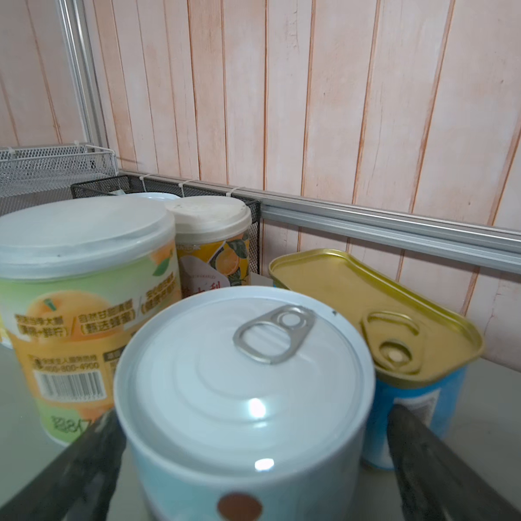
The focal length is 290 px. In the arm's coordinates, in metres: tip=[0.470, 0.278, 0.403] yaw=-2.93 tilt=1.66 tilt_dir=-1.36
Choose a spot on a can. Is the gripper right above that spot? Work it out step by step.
Can: pixel (424, 342)
Where the gripper would land: (251, 420)
Error right in the picture ≈ 0.066 m
Error up in the picture ≈ 0.021 m
Picture right, in the arm's axes = (cos(yaw), sin(yaw)) = (cos(-2.93), sin(-2.93)) = (-0.978, -0.210)
Picture up, in the arm's axes = (-sin(yaw), cos(yaw)) = (0.210, -0.978)
Move = error right × picture right + error up × picture up = 0.066 × (-0.978, -0.210) + 0.021 × (0.210, -0.978) = (-0.060, -0.034) m
Target = tip + move = (0.470, 0.278) + (-0.060, -0.034) = (0.410, 0.244) m
Length of the move = √((-0.060)² + (-0.034)²) = 0.069 m
Lined up (within 0.02 m)? 0.069 ≥ 0.02, so no
